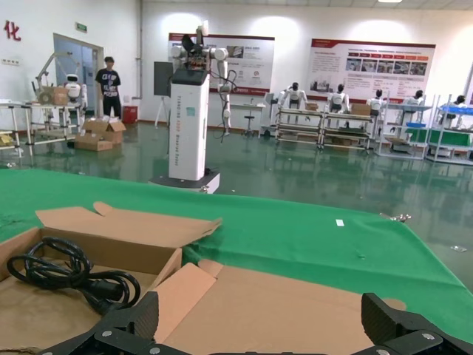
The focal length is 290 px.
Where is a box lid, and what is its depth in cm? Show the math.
Location: (157, 229)
Endpoints: (37, 211), (206, 235)
Apparent size = sqrt((206 - 37)^2 + (235 - 211)^2) = 171 px
True size ≈ 31.9 cm
Distance = focal length * true size / apparent size = 290 * 31.9 / 171 = 54.1 cm
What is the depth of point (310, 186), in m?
3.66
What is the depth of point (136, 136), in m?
5.82
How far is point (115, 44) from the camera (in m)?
6.21
